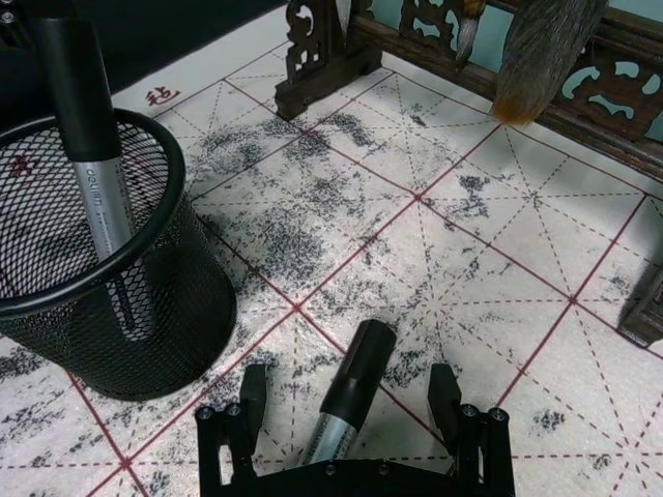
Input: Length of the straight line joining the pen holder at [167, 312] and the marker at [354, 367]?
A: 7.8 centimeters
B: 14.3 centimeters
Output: A
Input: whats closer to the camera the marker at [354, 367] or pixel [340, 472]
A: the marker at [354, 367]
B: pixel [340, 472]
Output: B
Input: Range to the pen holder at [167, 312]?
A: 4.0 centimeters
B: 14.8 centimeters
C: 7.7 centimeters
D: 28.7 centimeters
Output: B
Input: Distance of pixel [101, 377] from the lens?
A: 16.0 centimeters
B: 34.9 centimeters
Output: A
